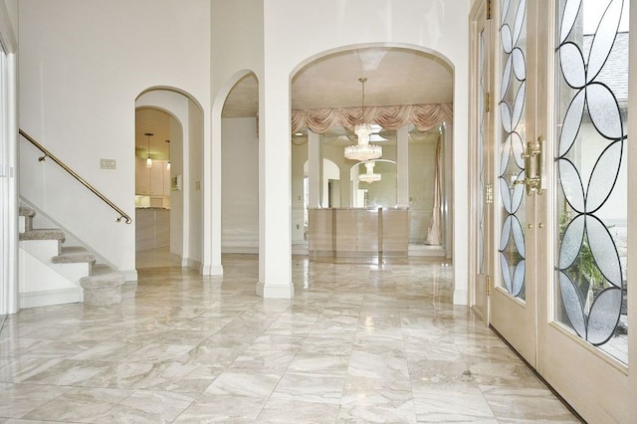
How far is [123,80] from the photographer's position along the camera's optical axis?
560 centimetres

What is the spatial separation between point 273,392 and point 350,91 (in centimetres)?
679

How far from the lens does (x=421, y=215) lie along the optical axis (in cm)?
1170

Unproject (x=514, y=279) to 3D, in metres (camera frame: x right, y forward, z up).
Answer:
(1.27, 2.81, -0.44)

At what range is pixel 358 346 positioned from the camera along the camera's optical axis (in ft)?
9.36

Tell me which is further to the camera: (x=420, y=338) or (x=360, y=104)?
(x=360, y=104)

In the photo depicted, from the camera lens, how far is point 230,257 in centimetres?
893

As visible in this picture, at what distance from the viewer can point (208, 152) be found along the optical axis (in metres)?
6.18

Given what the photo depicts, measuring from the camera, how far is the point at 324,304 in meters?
4.26

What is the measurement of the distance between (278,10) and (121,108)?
2478 millimetres

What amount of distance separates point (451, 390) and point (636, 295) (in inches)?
39.6

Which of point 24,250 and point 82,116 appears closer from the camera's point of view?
point 24,250

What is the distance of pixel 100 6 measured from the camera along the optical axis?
550 cm

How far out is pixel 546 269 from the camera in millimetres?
2172

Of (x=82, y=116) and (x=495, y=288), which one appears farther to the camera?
(x=82, y=116)

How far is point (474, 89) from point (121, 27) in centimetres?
449

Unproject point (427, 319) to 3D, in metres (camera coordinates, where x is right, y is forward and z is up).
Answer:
(0.91, 3.60, -0.90)

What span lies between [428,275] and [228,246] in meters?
5.24

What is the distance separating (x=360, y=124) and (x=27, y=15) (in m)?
5.45

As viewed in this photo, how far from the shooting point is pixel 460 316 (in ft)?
12.2

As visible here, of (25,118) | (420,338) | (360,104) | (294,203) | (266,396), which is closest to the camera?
(266,396)

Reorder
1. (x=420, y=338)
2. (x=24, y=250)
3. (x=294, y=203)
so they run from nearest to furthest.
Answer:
(x=420, y=338)
(x=24, y=250)
(x=294, y=203)

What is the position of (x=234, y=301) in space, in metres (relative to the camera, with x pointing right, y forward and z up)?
(-0.85, 4.38, -0.91)
